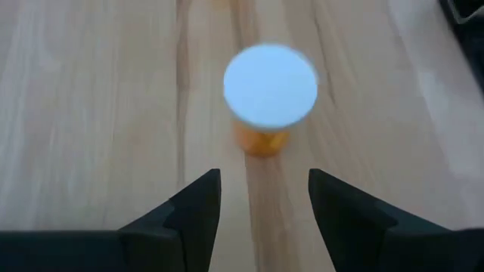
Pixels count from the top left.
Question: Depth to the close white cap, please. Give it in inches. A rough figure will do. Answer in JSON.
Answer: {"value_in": 5}

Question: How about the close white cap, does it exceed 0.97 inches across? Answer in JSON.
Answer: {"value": true}

